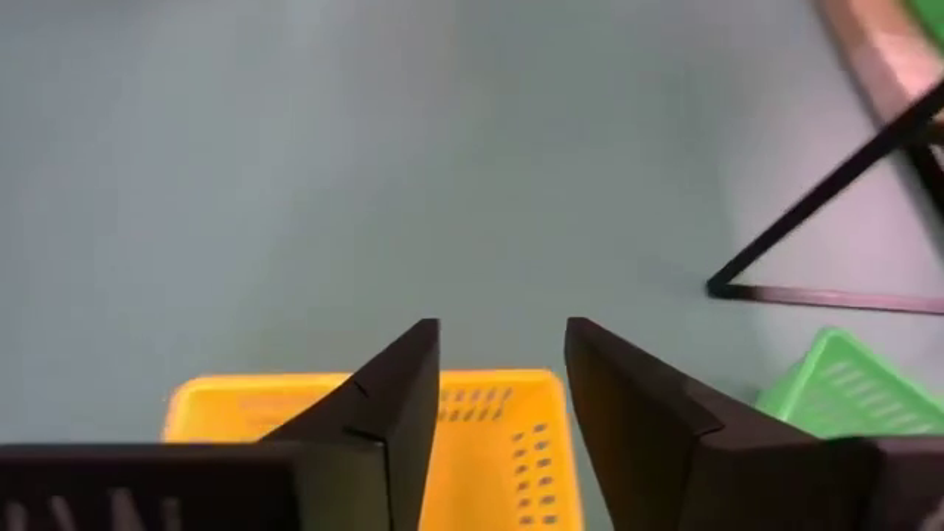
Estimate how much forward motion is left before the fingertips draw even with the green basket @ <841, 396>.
4.5 inches
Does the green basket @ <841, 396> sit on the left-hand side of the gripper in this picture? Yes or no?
No
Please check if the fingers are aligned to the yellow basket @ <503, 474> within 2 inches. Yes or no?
No
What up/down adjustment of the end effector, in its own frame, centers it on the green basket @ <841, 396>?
Down: 3.8 inches
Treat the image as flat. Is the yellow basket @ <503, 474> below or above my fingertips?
Below
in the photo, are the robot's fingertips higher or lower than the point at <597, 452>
Higher
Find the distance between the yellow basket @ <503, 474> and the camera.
9.2 inches
